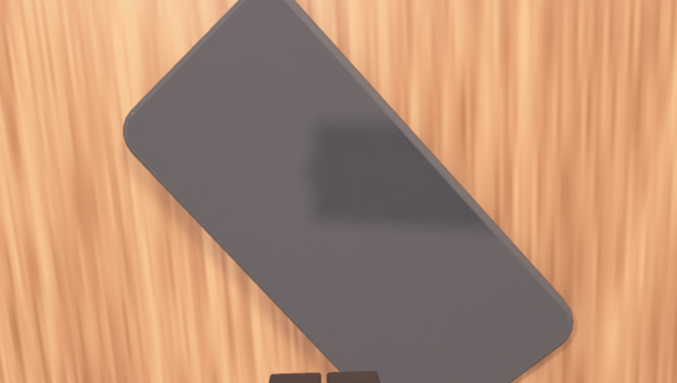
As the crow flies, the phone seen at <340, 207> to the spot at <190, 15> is 3.1 inches.
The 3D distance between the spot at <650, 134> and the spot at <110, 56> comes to 6.8 inches.
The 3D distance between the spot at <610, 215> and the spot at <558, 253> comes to 0.8 inches.
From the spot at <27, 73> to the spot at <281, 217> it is 3.9 inches.
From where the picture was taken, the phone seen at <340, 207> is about 8.5 inches away.
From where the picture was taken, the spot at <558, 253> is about 8.7 inches away.
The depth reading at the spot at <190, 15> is 8.5 inches.
